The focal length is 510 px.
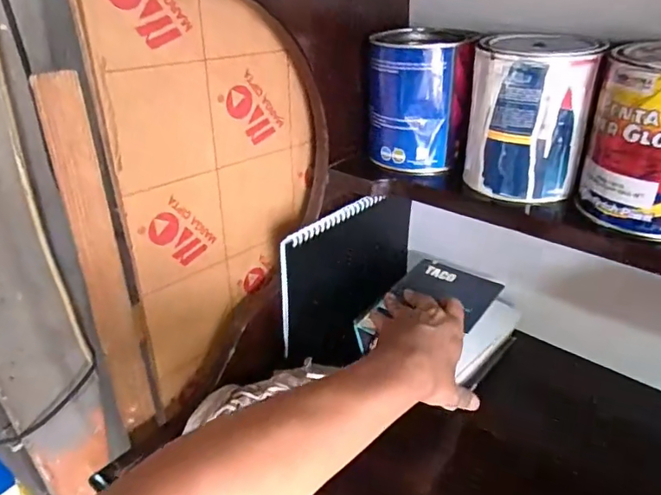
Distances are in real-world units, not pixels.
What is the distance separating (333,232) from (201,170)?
15.6cm

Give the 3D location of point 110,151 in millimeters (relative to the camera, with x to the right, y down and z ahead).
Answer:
(-179, -78, 416)

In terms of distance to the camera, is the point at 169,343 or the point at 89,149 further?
the point at 169,343

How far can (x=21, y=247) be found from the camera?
54.6 centimetres

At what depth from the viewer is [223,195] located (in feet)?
1.689

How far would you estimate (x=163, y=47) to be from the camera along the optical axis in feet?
1.375

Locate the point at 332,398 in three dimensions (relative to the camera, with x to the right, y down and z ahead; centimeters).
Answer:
(0.2, 11.2, 38.1)

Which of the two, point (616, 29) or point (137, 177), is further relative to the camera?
point (616, 29)

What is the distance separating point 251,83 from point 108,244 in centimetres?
20.1

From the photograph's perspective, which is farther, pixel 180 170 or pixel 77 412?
pixel 77 412

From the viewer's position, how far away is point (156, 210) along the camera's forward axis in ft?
1.518

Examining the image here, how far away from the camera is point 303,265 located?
546mm

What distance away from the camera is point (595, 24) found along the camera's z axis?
57.0 centimetres

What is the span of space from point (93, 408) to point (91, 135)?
0.412 m

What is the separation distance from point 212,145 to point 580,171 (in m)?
0.336

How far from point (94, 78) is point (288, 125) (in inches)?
8.22

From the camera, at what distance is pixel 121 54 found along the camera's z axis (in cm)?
39.7

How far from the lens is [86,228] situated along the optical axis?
0.418 metres

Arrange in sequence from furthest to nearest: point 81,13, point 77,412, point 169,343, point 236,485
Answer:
1. point 77,412
2. point 169,343
3. point 81,13
4. point 236,485

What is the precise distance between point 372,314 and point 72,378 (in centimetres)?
38.7

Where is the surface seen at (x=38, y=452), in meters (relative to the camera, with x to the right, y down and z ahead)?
(-0.357, 0.250, 0.627)

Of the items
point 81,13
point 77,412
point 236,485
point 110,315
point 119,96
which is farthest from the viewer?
point 77,412

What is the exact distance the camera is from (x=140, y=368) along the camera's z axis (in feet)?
1.663
